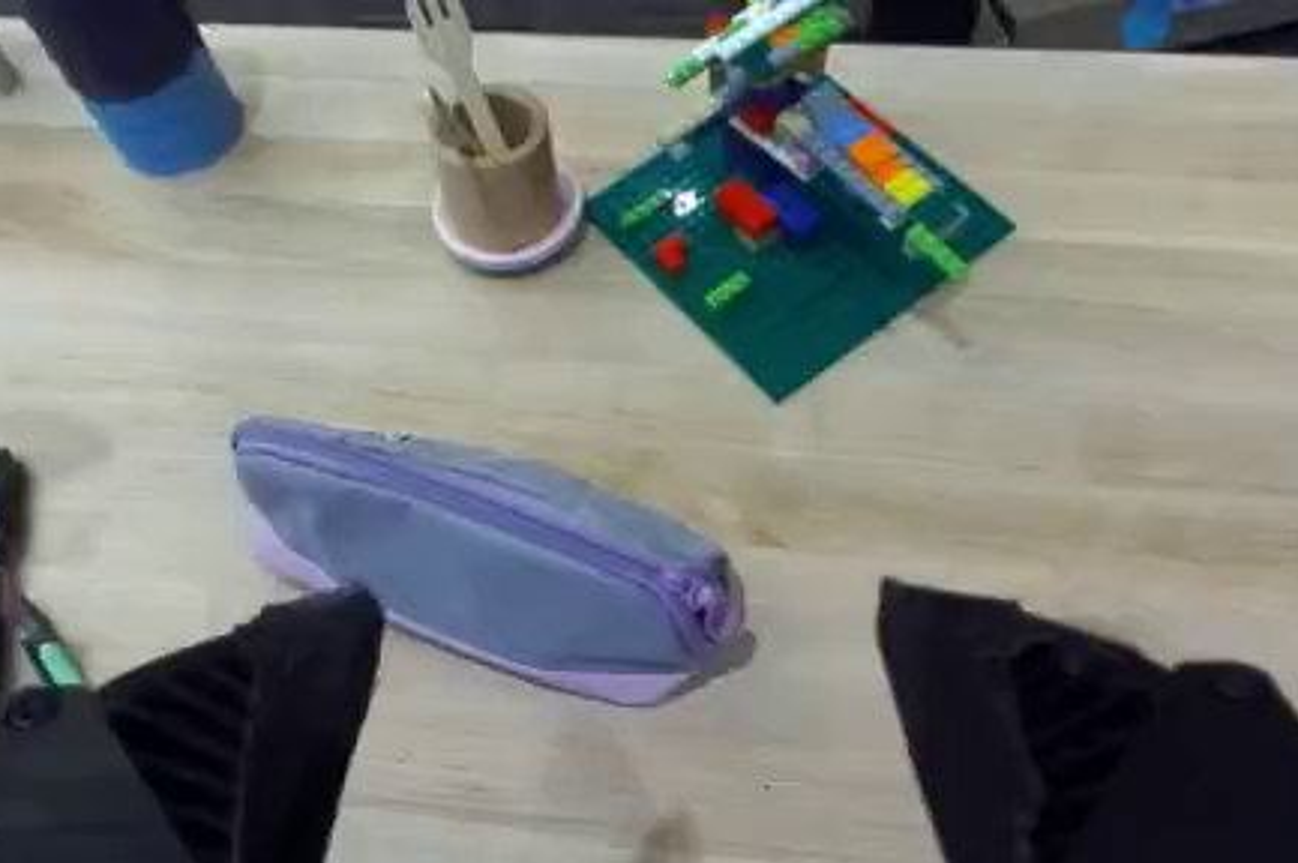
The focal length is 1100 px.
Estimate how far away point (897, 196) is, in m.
0.48
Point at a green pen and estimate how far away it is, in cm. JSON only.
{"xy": [46, 648], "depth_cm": 49.5}
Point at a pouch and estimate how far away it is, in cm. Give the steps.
Location: (532, 570)
Edge pixels: (237, 460), (720, 641)
Size in pixels = sqrt((720 - 237)^2 + (641 - 460)^2) = 516 px
True size ≈ 20.5 cm
Distance = focal length * true size / size in pixels = 1100 * 20.5 / 516 = 43.7 cm
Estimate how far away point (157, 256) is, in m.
0.60
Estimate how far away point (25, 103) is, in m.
0.66
